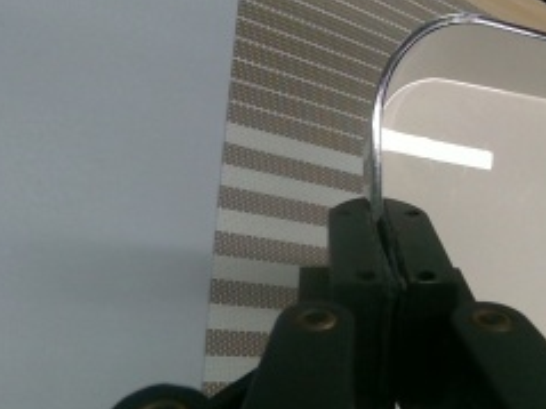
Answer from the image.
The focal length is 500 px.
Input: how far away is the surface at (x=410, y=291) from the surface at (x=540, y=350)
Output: 0.020m
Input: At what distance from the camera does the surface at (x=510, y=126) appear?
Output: 0.171m
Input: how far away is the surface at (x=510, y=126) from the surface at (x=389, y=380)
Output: 0.126m
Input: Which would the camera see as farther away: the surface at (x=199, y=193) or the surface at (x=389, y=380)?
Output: the surface at (x=199, y=193)
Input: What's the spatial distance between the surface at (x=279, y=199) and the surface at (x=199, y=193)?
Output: 0.041m
